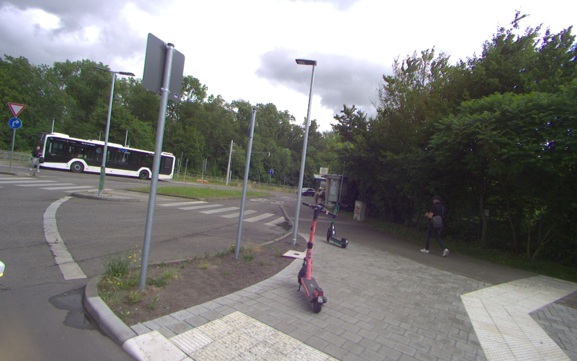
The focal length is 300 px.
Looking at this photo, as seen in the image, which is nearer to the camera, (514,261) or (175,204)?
(514,261)

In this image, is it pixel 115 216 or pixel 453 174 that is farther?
pixel 453 174

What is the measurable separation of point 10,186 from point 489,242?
1961 centimetres

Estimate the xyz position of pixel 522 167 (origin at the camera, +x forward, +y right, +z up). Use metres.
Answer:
(8.22, 6.35, 0.32)

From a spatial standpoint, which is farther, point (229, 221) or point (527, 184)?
point (229, 221)

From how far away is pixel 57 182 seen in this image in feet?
56.5

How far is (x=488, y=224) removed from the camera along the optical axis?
11764 millimetres

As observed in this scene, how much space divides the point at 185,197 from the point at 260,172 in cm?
5927

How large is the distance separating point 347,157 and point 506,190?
24.0 ft

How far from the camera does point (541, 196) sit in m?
9.52

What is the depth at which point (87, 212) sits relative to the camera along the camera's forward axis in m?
9.44

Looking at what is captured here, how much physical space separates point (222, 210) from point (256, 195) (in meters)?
13.8

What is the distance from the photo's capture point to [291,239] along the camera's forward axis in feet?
31.6

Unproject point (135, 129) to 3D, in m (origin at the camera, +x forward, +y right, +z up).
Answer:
(53.26, -26.62, 8.42)

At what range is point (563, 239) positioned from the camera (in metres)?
9.59

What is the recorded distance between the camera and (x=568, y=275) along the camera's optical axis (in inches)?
320

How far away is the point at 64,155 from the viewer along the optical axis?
26000mm

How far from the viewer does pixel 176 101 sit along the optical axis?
12.8 feet

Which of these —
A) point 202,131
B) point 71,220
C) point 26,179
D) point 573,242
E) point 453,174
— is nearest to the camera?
point 71,220

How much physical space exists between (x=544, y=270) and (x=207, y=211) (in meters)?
12.4

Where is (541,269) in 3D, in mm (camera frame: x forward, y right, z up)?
(8431, 7095, -2386)

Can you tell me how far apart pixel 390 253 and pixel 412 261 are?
1.03 m

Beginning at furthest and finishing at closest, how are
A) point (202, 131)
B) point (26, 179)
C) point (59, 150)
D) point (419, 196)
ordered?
point (202, 131)
point (59, 150)
point (26, 179)
point (419, 196)
